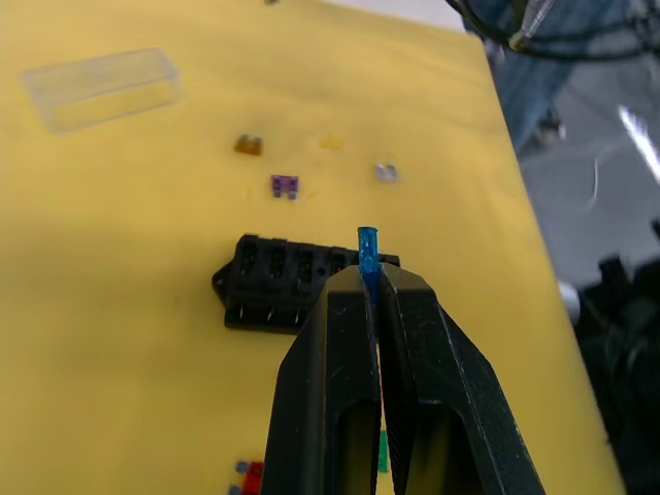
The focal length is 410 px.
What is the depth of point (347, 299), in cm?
7.2
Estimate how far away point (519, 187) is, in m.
0.34
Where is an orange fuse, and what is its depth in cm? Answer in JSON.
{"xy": [246, 145], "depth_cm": 29.6}
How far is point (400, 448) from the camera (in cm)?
6.5
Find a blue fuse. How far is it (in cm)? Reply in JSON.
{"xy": [368, 248], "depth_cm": 9.5}
